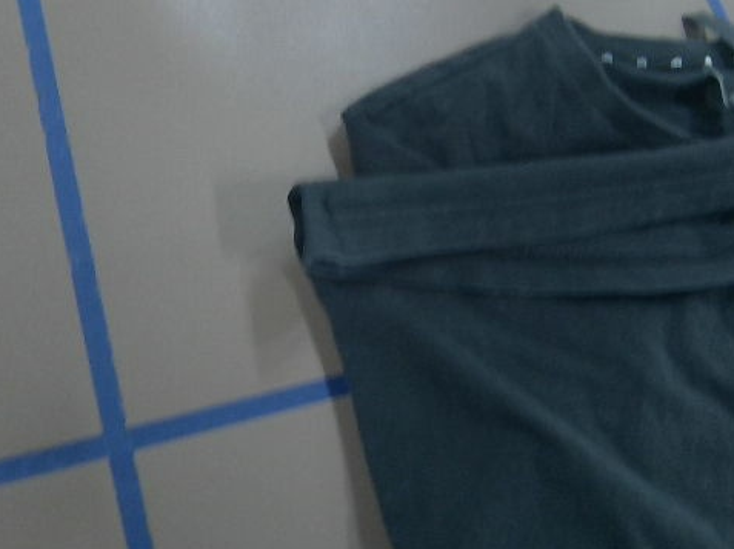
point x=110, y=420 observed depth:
11.5 in
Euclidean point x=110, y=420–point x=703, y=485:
10.8 in
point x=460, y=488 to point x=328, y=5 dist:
10.0 in
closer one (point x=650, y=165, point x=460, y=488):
point x=460, y=488
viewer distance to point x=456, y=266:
13.5 in
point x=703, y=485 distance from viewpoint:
13.4 in
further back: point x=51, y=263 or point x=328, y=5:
point x=328, y=5
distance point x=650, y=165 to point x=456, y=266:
5.1 in
